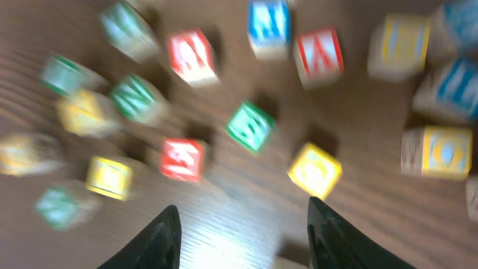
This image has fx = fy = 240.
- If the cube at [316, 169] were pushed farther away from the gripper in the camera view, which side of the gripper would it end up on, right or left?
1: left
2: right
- 2
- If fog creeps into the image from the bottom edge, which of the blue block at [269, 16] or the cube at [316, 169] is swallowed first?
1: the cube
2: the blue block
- 1
